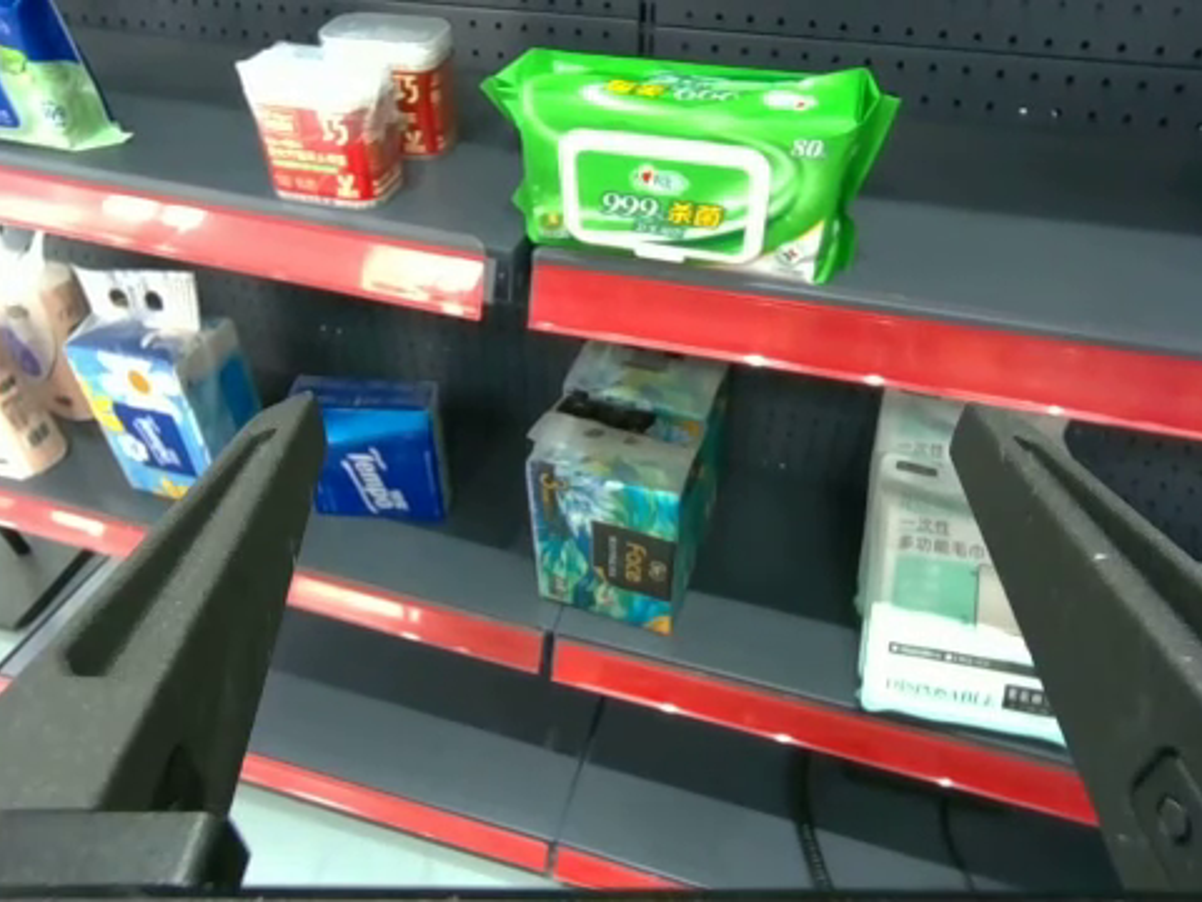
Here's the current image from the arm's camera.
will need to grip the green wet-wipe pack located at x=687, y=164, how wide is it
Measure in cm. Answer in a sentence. The width across the green wet-wipe pack located at x=687, y=164 works out to 10.5 centimeters.
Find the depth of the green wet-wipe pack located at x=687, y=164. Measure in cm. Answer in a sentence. The distance between the lens and the green wet-wipe pack located at x=687, y=164 is 42.5 centimeters.
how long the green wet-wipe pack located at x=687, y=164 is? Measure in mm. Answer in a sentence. The span of the green wet-wipe pack located at x=687, y=164 along its longest direction is 182 millimeters.
